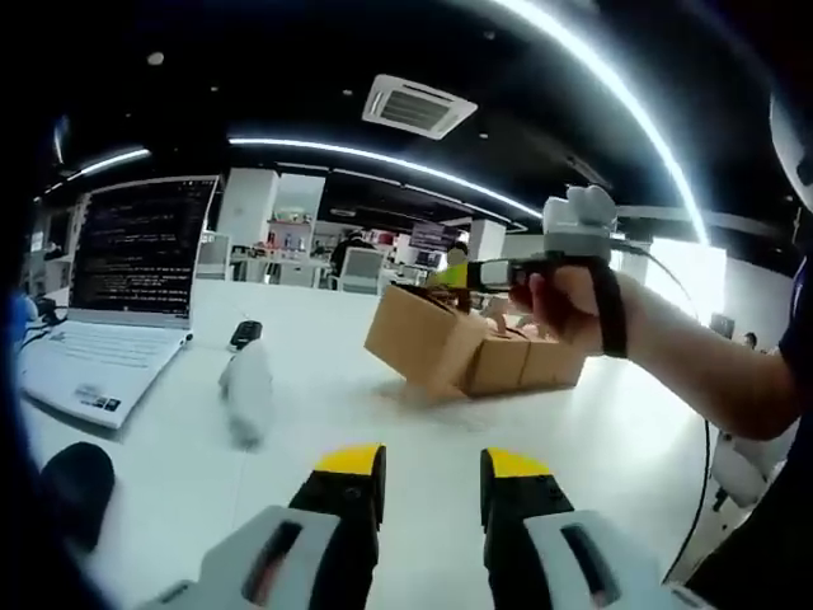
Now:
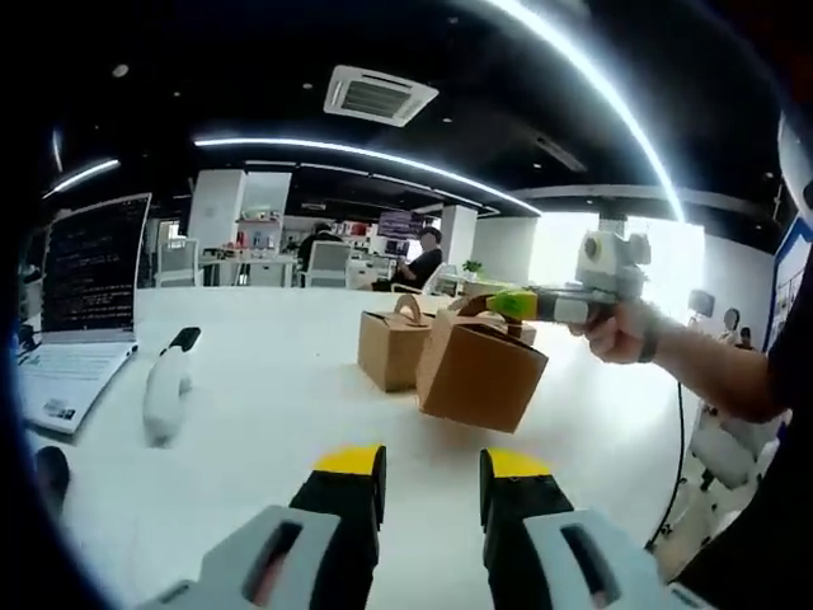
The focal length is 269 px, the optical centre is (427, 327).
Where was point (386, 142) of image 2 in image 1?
[420, 153]
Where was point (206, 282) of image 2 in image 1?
[235, 279]
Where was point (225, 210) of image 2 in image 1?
[256, 209]
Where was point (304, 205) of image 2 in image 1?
[333, 210]
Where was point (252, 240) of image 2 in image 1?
[283, 241]
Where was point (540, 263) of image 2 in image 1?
hidden
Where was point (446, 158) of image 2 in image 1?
[478, 172]
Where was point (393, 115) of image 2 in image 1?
[430, 127]
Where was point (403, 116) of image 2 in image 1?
[440, 129]
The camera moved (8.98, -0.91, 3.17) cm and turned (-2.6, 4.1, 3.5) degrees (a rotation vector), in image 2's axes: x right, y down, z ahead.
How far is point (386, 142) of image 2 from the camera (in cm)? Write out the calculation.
Match in image 1: (420, 153)
Lens distortion: too large to triangulate
Depth ≈ 310.9 cm
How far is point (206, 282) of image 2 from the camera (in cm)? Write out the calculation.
Match in image 1: (235, 279)
Lens distortion: too large to triangulate
Depth ≈ 294.2 cm
